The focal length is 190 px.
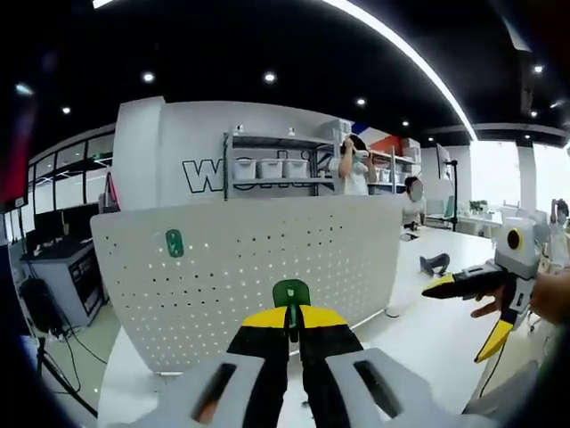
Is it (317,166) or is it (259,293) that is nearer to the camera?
(259,293)

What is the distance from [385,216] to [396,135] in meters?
4.955

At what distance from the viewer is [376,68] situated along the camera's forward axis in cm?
195.5

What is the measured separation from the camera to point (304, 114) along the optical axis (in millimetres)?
2952

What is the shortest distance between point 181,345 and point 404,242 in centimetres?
140.3

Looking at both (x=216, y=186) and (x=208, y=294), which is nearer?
(x=208, y=294)

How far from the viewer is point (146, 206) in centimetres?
188.0

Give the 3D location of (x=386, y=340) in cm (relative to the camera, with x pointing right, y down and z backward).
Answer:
(25.9, 32.6, -38.0)

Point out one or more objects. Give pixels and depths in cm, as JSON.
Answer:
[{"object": "green hook assembly", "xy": [292, 292], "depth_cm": 11.9}, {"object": "white perforated mounting plate", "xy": [267, 259], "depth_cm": 31.8}]

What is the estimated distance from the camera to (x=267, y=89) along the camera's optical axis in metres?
2.550

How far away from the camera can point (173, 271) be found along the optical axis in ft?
0.825

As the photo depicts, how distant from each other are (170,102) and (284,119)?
6.154 ft

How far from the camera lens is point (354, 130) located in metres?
3.441

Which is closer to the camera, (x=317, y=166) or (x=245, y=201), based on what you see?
(x=245, y=201)

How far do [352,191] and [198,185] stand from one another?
2010mm

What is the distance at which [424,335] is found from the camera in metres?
0.347

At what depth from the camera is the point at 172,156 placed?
2165mm

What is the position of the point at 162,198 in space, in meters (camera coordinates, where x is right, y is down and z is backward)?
(-1.769, -0.279, -2.181)
